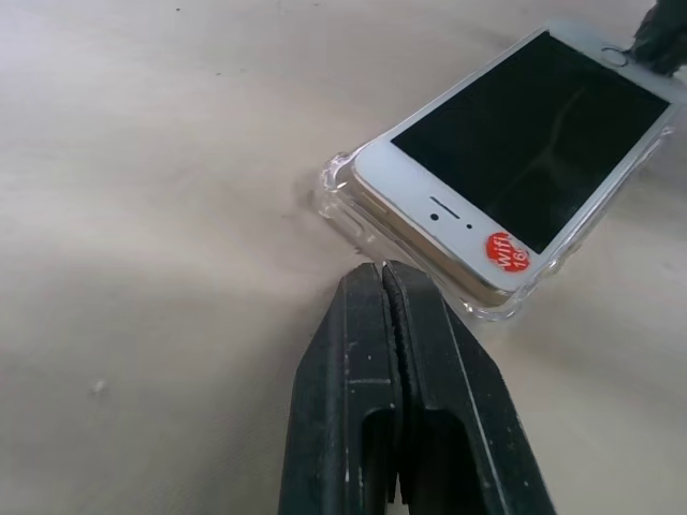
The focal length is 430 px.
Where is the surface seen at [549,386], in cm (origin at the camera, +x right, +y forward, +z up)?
(4.9, 10.1, -3.1)

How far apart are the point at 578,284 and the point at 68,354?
126 mm

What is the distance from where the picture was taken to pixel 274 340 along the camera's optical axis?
93 mm

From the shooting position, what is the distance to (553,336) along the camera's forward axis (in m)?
0.107

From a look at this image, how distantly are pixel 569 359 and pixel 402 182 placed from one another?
6.1 cm

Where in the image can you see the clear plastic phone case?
(335, 201)

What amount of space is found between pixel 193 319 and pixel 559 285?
0.312 feet

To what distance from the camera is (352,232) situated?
0.112 m

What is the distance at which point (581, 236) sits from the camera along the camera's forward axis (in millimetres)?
124

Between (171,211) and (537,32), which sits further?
(537,32)

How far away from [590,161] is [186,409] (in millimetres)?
130

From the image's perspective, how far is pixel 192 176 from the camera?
0.374ft

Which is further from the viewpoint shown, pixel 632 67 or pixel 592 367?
pixel 632 67

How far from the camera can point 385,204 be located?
10.7 cm

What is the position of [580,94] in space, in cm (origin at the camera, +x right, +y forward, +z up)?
(8.0, 14.2, 5.6)

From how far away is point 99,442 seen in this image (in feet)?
0.257

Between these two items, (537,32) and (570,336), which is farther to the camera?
(537,32)

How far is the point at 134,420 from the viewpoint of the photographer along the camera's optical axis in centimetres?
8.1
